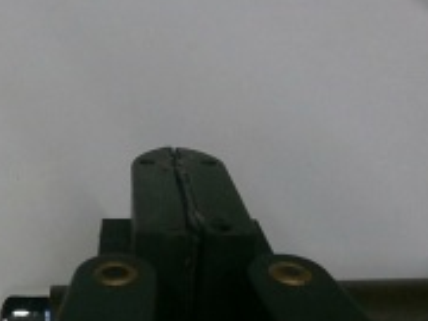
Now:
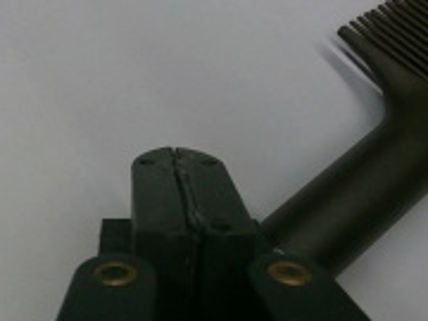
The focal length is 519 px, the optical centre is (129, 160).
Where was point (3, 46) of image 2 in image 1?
[18, 160]
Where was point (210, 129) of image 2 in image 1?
hidden
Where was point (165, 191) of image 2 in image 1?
on the gripper
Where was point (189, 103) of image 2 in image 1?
hidden
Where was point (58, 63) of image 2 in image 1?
[76, 183]
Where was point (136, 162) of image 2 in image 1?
on the gripper
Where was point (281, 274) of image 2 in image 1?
on the gripper
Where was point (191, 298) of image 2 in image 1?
on the gripper
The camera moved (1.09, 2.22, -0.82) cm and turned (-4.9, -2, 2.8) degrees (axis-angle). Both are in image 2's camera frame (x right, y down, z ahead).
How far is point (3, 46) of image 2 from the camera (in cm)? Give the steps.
In image 1: (18, 160)
Lens distortion: small
Without the rotation = (18, 160) rotated by (4.9, 2, -2.8) degrees = (36, 121)
Parallax in y = 121 − 46 = 75 px
Pixels from centre = 121 − 160 = -39 px
Depth = (focal length × move down − pixels from centre × move ahead) / parallax = (519 × 2.22 − (-39) × (-0.82)) / 75 = (1152.18 − 31.98) / 75 = 1120.2 / 75 = 14.9 cm
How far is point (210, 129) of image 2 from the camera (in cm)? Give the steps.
In image 1: hidden, so can't triangulate
Depth by eye ≈ 13.6 cm
